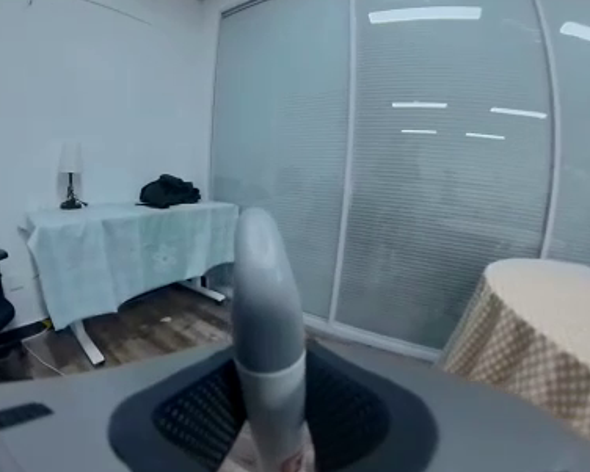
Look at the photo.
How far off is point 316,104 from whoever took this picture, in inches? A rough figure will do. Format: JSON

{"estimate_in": 51}

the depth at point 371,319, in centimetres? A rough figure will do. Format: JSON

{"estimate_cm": 137}

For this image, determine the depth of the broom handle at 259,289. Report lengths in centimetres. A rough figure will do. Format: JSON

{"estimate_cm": 7}

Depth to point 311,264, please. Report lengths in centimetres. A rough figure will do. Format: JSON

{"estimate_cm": 149}

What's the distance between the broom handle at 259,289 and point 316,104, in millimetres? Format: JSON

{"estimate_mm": 1456}

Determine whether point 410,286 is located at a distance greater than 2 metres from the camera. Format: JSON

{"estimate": false}

